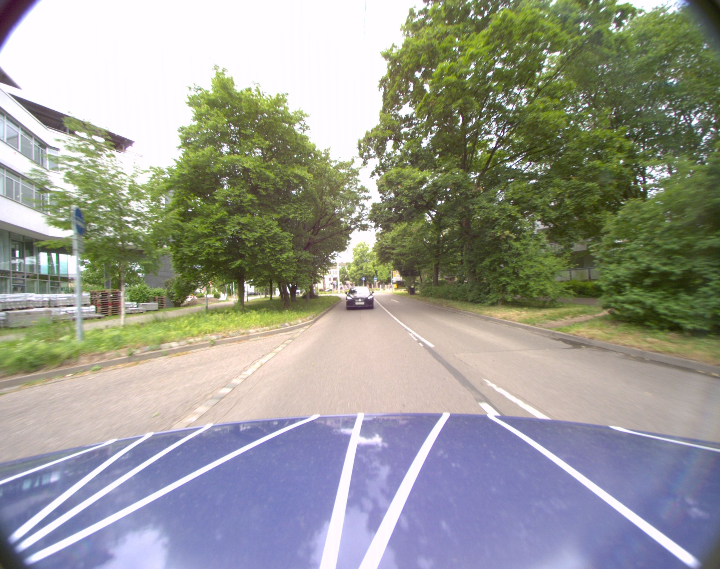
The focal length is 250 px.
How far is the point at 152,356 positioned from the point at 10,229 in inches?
913

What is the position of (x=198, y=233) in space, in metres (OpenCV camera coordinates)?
(-6.03, -1.99, 9.34)

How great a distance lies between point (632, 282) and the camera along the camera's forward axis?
588cm

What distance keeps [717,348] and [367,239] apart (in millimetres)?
68099

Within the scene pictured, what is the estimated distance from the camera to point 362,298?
17.0 metres

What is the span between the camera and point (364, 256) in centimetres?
6989

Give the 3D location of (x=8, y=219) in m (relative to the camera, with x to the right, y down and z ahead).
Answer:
(-22.38, -4.31, 16.02)

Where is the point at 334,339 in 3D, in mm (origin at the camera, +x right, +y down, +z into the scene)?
(-851, 1649, 8045)

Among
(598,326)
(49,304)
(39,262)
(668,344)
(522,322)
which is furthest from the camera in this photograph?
(39,262)

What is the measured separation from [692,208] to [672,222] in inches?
58.9

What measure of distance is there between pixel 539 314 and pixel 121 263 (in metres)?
14.5

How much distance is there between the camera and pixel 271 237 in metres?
10.8

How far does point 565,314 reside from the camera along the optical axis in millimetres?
9919

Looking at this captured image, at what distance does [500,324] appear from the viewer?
9.25 metres

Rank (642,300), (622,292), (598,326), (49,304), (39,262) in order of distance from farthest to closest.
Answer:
(39,262) → (49,304) → (598,326) → (622,292) → (642,300)

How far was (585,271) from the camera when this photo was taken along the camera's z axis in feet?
78.7

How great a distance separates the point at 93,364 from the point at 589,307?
18773 millimetres

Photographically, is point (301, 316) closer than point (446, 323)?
No

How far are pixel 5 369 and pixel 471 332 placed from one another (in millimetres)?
10445

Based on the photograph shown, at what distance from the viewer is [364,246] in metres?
70.7

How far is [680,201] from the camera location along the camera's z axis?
497 centimetres

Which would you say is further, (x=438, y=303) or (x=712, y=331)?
(x=438, y=303)

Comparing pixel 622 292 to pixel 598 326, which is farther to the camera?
pixel 598 326
